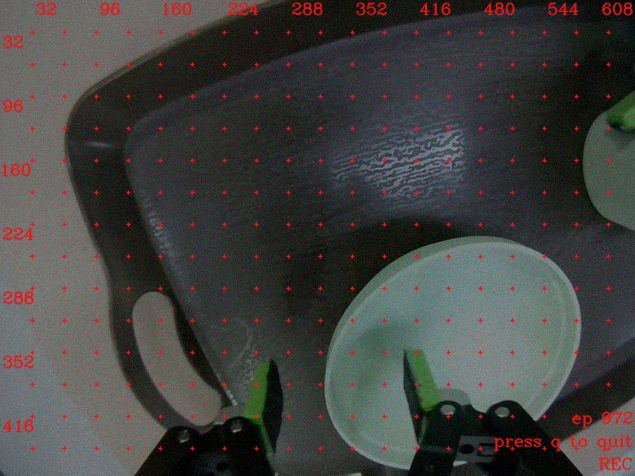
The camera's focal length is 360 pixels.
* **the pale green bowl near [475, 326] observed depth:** 16.0 cm
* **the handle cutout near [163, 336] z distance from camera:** 18.0 cm
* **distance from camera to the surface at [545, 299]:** 14.7 cm
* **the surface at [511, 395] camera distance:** 15.4 cm
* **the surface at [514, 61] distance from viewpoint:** 14.8 cm
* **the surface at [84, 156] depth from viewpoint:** 13.2 cm
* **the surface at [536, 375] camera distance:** 15.0 cm
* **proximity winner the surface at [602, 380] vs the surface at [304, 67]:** the surface at [304, 67]
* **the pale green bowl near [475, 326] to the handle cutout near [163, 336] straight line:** 16.2 cm
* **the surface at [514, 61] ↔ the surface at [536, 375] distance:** 16.1 cm
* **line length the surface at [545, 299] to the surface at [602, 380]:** 15.3 cm
